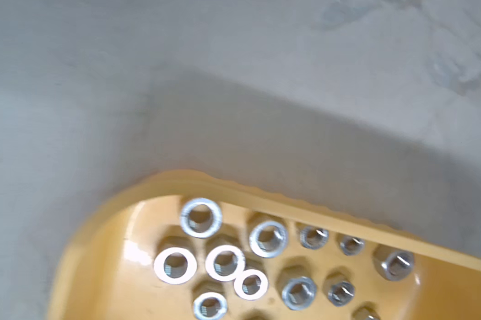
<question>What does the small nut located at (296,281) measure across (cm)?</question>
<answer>Somewhere near 2.3 centimetres.</answer>
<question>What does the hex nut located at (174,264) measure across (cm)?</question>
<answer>Somewhere near 2.5 centimetres.</answer>
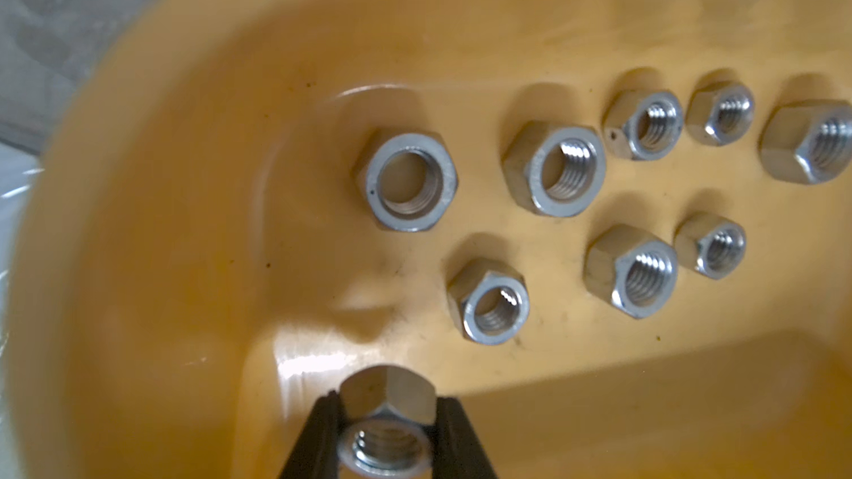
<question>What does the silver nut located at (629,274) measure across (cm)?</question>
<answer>Somewhere near 2.9 centimetres.</answer>
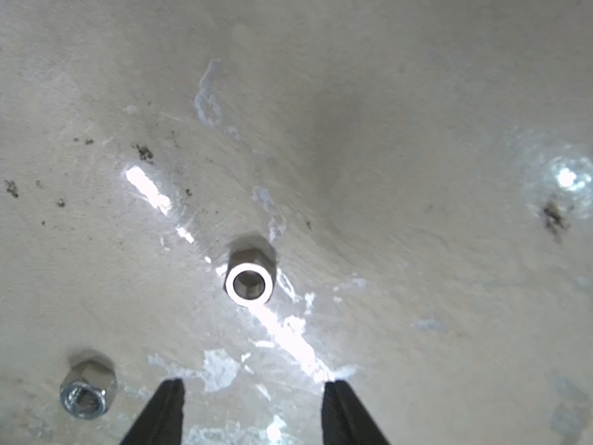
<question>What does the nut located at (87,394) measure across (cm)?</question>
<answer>Somewhere near 1.9 centimetres.</answer>
